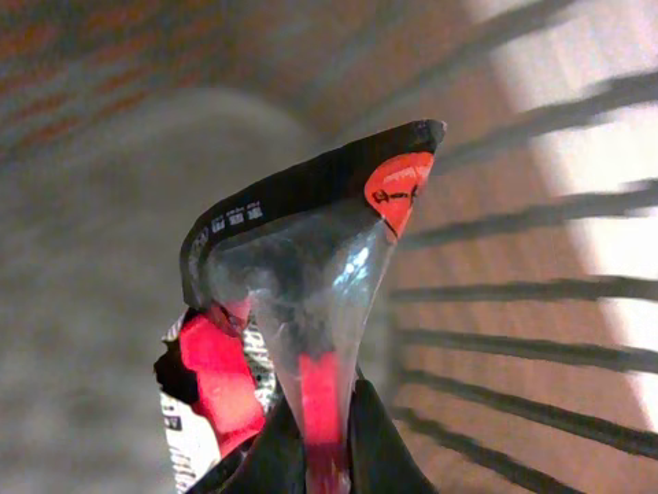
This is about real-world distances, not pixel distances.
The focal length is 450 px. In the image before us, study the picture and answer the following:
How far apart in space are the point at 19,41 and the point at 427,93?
0.15 meters

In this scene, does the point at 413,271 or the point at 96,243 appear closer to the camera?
the point at 96,243

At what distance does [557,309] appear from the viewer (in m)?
0.20

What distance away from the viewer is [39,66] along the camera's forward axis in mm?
157

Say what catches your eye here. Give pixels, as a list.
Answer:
- packet [291,261]

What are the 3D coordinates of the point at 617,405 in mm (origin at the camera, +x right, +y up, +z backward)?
(122, -67, -185)

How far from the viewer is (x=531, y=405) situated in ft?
0.71

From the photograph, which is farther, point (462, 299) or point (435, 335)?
point (435, 335)

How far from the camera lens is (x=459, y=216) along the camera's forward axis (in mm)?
214

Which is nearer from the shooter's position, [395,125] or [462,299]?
[395,125]

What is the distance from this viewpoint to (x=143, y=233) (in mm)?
235

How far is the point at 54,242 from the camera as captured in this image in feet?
0.71

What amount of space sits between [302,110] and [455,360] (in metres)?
0.17

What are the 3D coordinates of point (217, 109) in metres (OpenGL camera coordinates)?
(-0.063, 0.078, -0.251)

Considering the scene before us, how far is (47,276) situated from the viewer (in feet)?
0.71

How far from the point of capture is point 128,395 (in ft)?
0.75

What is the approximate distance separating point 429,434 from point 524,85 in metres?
0.19

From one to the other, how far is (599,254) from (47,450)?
0.856 ft
